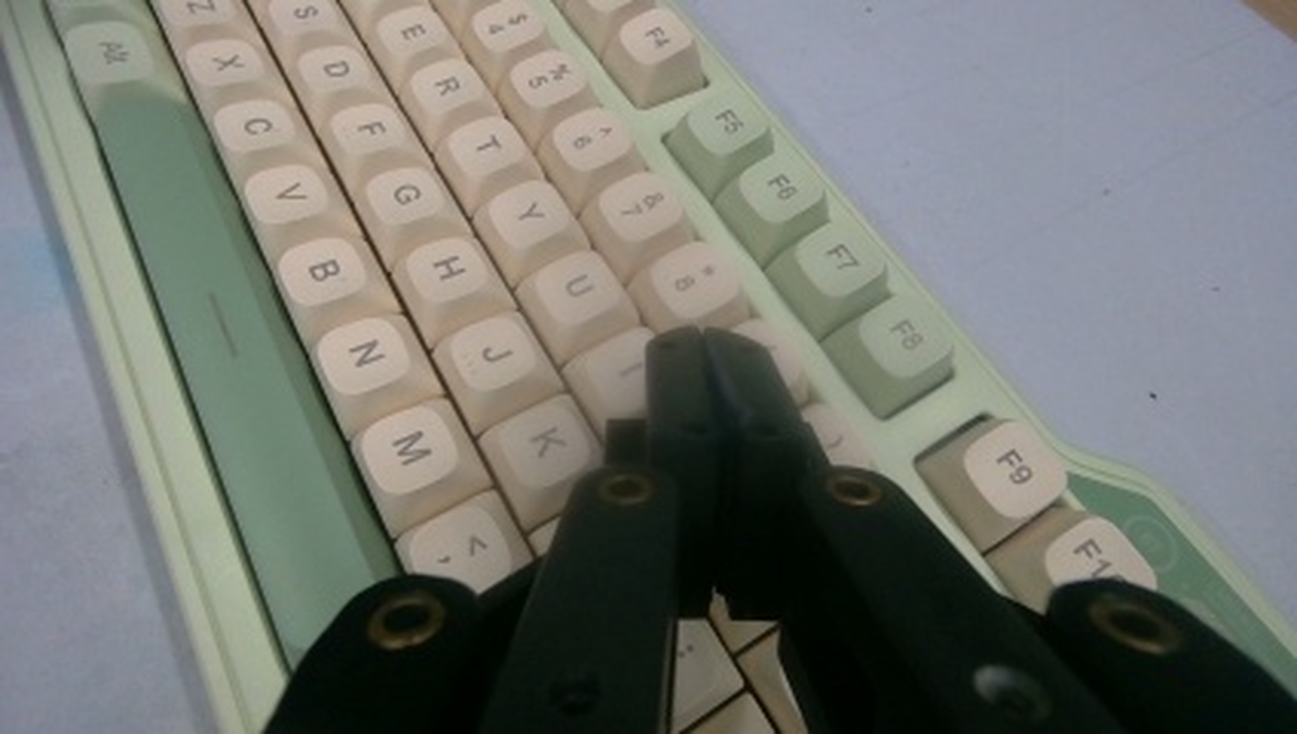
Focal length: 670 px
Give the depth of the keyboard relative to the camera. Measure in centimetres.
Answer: 12.5 cm
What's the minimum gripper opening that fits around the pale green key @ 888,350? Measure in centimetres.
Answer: 1.9 cm
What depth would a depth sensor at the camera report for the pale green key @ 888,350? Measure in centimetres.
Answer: 11.8 cm
